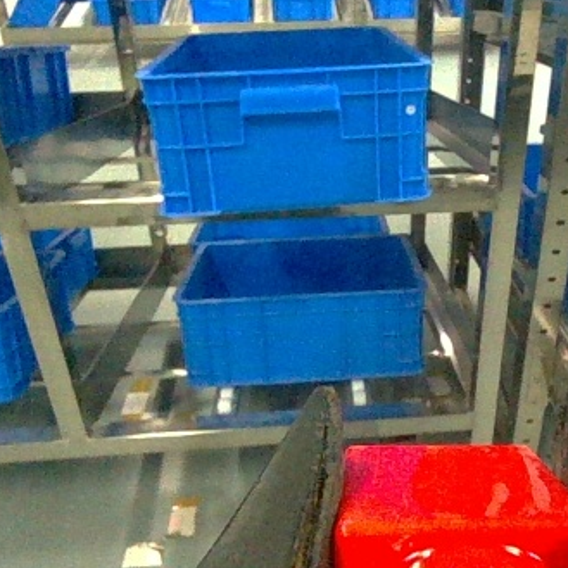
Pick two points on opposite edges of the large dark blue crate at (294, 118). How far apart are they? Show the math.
True span ≈ 30.2 cm
Edges: (152, 127), (426, 111)
Span in the image = √((426 - 152)² + (127 - 111)²) = 274 px
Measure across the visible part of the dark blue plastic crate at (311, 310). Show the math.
True span ≈ 39.9 cm
Edges: (181, 316), (422, 305)
Span in the image = √((422 - 181)² + (316 - 305)²) = 241 px
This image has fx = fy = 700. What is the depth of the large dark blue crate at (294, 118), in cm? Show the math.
Distance from the camera = focal length × true span / span in the image = 700 × 30.2 / 274 = 77.2 cm
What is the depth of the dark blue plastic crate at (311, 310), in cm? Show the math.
Distance from the camera = focal length × true span / span in the image = 700 × 39.9 / 241 = 115.9 cm
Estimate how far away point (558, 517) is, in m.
0.079
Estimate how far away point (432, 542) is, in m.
0.076
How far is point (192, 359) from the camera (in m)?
1.176
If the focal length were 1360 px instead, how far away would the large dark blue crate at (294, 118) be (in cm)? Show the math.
Distance from the camera = focal length × true span / span in the image = 1360 × 30.2 / 274 = 149.9 cm
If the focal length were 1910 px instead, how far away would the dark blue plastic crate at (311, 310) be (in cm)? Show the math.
Distance from the camera = focal length × true span / span in the image = 1910 × 39.9 / 241 = 316.2 cm
